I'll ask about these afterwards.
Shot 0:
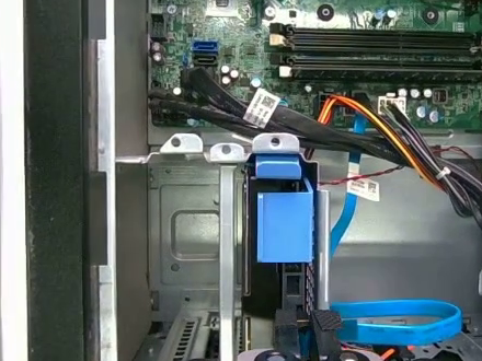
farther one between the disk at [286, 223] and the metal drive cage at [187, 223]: metal drive cage
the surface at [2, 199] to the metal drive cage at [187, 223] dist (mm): 134
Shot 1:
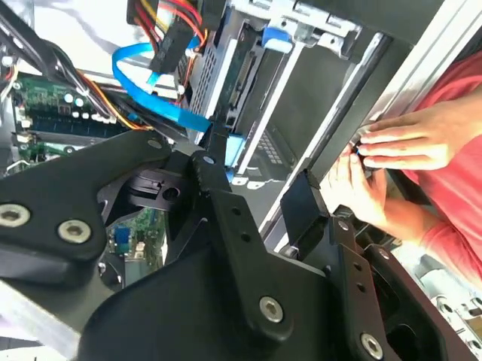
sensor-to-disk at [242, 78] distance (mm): 190
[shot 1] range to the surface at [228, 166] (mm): 232
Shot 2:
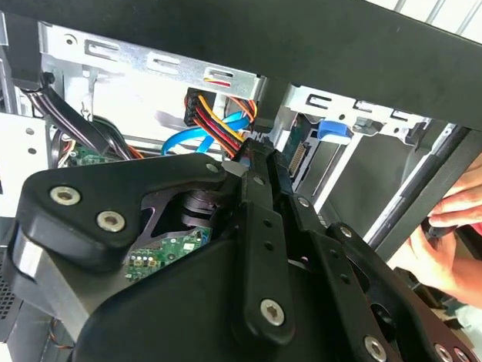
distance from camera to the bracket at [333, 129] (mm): 161
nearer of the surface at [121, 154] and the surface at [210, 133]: surface at [210, 133]
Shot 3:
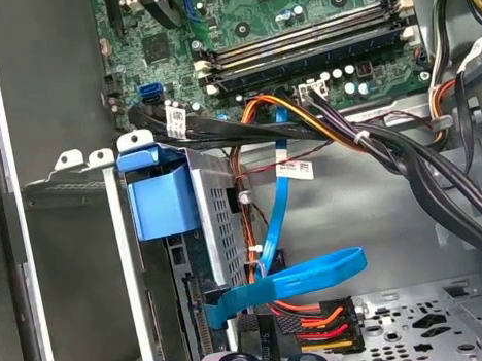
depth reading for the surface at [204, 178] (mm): 195
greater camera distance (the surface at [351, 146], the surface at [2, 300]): surface at [351, 146]
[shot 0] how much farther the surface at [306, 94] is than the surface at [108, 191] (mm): 142
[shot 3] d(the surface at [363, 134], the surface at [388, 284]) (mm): 133
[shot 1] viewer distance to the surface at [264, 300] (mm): 64
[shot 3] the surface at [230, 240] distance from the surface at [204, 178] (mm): 44
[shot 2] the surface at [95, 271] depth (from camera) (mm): 67
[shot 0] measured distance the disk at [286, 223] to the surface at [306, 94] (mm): 156
